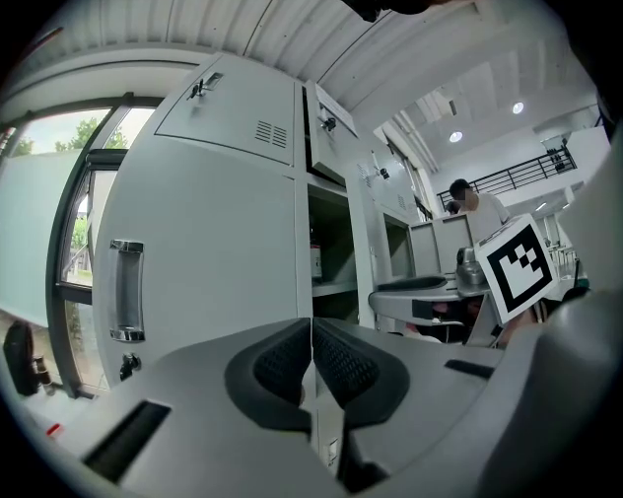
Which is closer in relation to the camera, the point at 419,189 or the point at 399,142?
the point at 399,142

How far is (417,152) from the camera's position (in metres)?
3.952

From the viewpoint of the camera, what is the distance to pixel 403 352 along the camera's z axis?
0.189 ft

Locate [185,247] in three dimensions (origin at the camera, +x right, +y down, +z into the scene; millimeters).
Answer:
(-149, -2, 147)

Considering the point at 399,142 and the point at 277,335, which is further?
the point at 399,142

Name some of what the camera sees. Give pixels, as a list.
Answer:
- ribbed ceiling [291,25]

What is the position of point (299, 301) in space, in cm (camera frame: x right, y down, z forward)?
(-2.0, 8.5, 23.4)

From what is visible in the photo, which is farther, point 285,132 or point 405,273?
point 405,273

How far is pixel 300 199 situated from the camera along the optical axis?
27.1 centimetres

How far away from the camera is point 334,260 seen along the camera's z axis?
1.924ft

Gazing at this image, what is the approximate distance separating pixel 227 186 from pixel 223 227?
6.2 cm

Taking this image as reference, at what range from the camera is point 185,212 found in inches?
5.91

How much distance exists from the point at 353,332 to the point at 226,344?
0.073 m

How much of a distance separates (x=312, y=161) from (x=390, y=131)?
4.741 meters

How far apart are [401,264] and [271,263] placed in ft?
2.144

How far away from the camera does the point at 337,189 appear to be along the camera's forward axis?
0.339 meters

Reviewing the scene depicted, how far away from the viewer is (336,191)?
0.335 m

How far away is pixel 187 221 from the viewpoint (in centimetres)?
15.1
